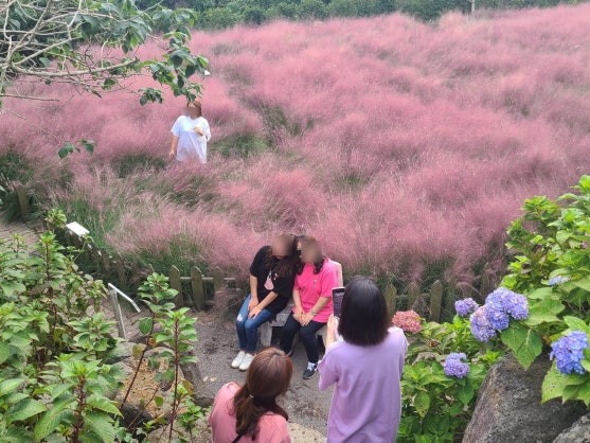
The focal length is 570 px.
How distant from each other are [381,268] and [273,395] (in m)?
3.11

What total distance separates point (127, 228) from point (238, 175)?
6.62 ft

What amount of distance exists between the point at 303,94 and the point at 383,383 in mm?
8868

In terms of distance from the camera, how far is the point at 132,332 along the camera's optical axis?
5388mm

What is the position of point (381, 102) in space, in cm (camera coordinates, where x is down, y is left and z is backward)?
(-221, -162, -1053)

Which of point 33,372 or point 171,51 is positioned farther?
point 171,51

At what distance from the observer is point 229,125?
9.76m

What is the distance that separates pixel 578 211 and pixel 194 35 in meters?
15.8

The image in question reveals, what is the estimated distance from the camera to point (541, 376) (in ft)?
7.96

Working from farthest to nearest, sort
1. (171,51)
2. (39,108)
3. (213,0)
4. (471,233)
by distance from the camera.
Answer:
(213,0)
(39,108)
(471,233)
(171,51)

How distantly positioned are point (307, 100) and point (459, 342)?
8160mm

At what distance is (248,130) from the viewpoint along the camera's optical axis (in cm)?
972

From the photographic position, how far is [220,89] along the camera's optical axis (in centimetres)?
1134

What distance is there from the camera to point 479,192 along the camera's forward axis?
271 inches

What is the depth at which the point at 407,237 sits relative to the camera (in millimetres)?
5605

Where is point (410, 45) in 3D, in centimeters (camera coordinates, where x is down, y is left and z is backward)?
(-462, -303, -1481)

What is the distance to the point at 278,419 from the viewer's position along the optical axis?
250cm

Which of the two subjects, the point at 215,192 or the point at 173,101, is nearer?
the point at 215,192

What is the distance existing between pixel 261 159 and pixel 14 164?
3.37 m

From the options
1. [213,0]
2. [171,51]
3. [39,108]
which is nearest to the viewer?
[171,51]

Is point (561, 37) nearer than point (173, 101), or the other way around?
point (173, 101)

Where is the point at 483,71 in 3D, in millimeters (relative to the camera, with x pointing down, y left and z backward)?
(-3441, -4330, -12918)

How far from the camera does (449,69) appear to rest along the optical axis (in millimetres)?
13203
